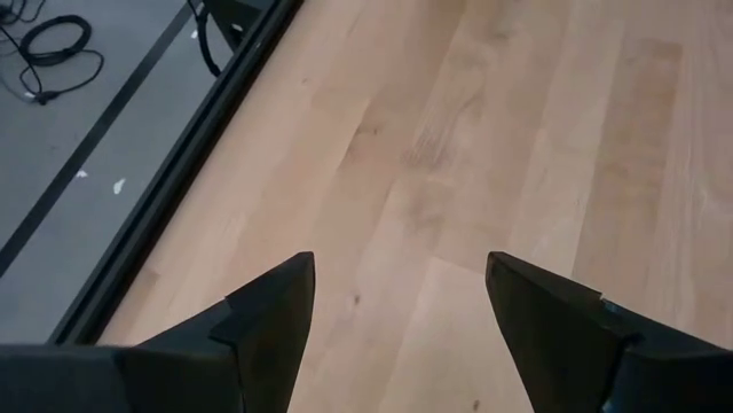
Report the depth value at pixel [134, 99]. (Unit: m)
approx. 1.566 meters
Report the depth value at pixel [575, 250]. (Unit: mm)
approx. 262 millimeters
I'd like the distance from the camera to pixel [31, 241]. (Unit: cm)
approx. 137.3 centimeters
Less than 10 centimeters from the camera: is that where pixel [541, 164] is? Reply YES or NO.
NO
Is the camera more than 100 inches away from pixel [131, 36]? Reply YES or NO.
NO
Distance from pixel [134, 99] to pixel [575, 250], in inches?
approx. 71.2 inches
